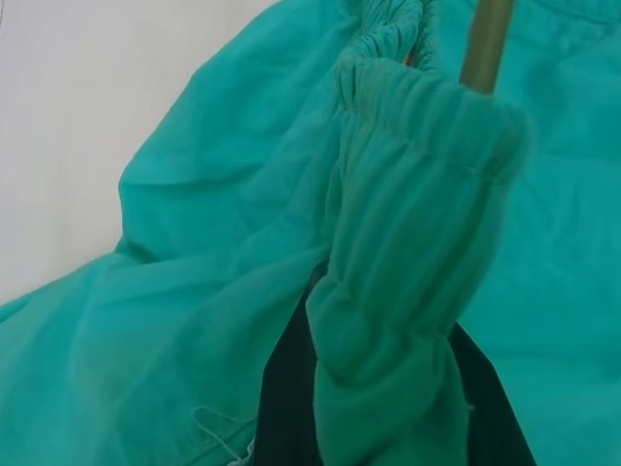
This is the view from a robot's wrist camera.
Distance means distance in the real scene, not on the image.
The spot at (72, 238) and the spot at (2, 262) are 4 centimetres apart.
Along the camera's viewing axis, the spot at (72, 238) is 23 centimetres out.
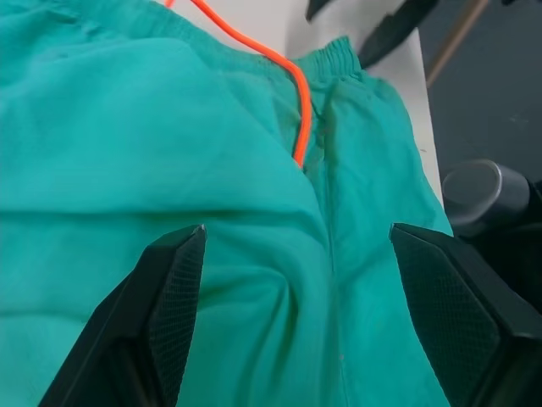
The spot at (400, 241) and the spot at (223, 135) are 9 centimetres apart.
Along the camera's viewing axis, the spot at (177, 353) is 7 centimetres out.
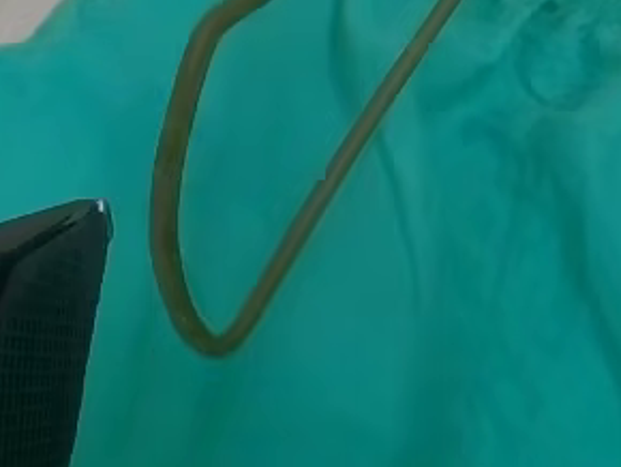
The spot at (288, 54) and the spot at (390, 352) are 10 centimetres apart.
Along the camera's viewing axis, the spot at (288, 54) is 27 centimetres out.
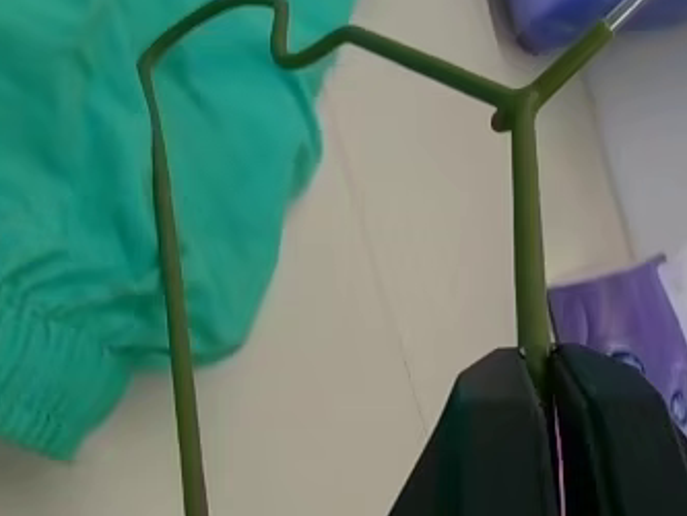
The spot at (120, 246) and the spot at (133, 176) are 2 centimetres apart.
Along the camera's viewing axis, the spot at (531, 378) is 9 centimetres out.
